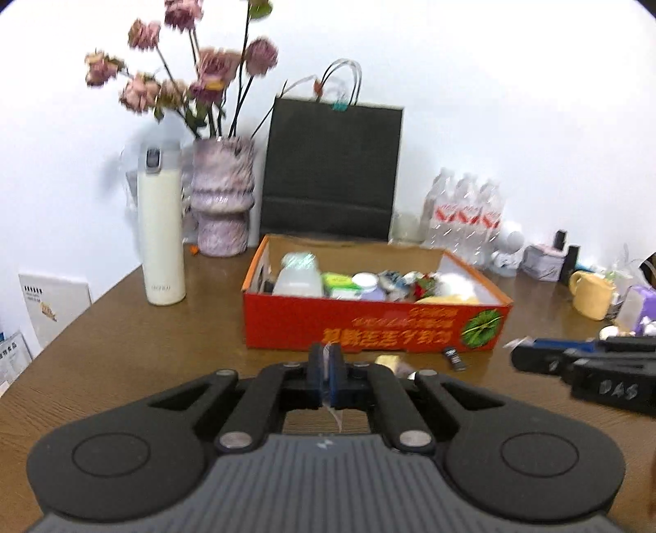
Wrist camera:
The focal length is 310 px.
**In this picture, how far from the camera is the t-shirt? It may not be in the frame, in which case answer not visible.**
not visible

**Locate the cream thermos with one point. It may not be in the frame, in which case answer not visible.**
(161,230)

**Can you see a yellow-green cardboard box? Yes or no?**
no

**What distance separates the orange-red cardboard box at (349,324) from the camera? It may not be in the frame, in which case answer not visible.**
33 centimetres

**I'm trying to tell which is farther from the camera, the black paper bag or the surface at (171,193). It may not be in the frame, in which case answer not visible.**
the black paper bag

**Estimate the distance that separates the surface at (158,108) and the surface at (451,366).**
60 centimetres

